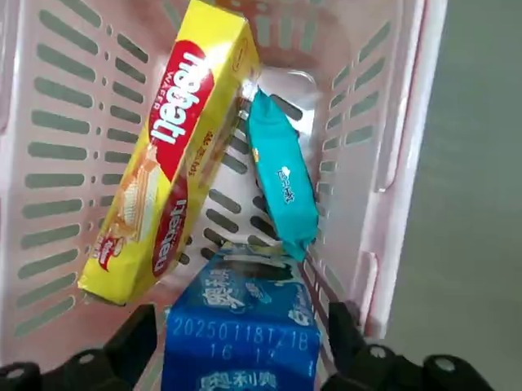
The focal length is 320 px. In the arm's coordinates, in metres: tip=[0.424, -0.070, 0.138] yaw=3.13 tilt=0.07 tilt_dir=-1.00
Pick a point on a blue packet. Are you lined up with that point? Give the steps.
Blue packet: pixel (243, 331)
Spot straight below the gripper: (244, 307)
Gap right in the picture ~ 0.003 m
Gap up in the picture ~ 0.007 m (measured parallel to the ground, though from here the point appears below the landing spot)
Picture right, in the arm's axes = (cos(yaw), sin(yaw)) = (cos(3.13), sin(3.13)) = (-1.000, 0.012)
Picture up, in the arm's axes = (-sin(yaw), cos(yaw)) = (-0.012, -1.000)
Move = gap right * picture right + gap up * picture up = 0.003 * (-1.000, 0.012) + 0.007 * (-0.012, -1.000) = (-0.003, -0.007) m
Goal = tip + move = (0.424, -0.070) + (-0.003, -0.007) = (0.421, -0.077) m
Distance to move = sqrt((-0.003)**2 + (-0.007)**2) = 0.008 m
Lined up (within 0.02 m)? 0.008 < 0.02, so yes
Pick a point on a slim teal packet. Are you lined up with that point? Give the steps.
Slim teal packet: pixel (285, 183)
Spot straight below the gripper: (244, 307)
Gap right in the picture ~ 0.023 m
Gap up in the picture ~ 0.059 m
Picture right, in the arm's axes = (cos(yaw), sin(yaw)) = (cos(3.13), sin(3.13)) = (-1.000, 0.012)
Picture up, in the arm's axes = (-sin(yaw), cos(yaw)) = (-0.012, -1.000)
Move = gap right * picture right + gap up * picture up = 0.023 * (-1.000, 0.012) + 0.059 * (-0.012, -1.000) = (-0.024, -0.059) m
Goal = tip + move = (0.424, -0.070) + (-0.024, -0.059) = (0.400, -0.129) m
Distance to move = sqrt((-0.024)**2 + (-0.059)**2) = 0.064 m
Lined up (within 0.02 m)? 0.064 >= 0.02, so no
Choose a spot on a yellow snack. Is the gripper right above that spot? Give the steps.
Yellow snack: pixel (169, 174)
Spot straight below the gripper: (244, 307)
Gap right in the picture ~ -0.050 m
Gap up in the picture ~ 0.066 m
Picture right, in the arm's axes = (cos(yaw), sin(yaw)) = (cos(3.13), sin(3.13)) = (-1.000, 0.012)
Picture up, in the arm's axes = (-sin(yaw), cos(yaw)) = (-0.012, -1.000)
Move = gap right * picture right + gap up * picture up = -0.050 * (-1.000, 0.012) + 0.066 * (-0.012, -1.000) = (0.049, -0.067) m
Goal = tip + move = (0.424, -0.070) + (0.049, -0.067) = (0.473, -0.137) m
Distance to move = sqrt(0.049**2 + (-0.067)**2) = 0.083 m
Lined up (within 0.02 m)? 0.083 >= 0.02, so no
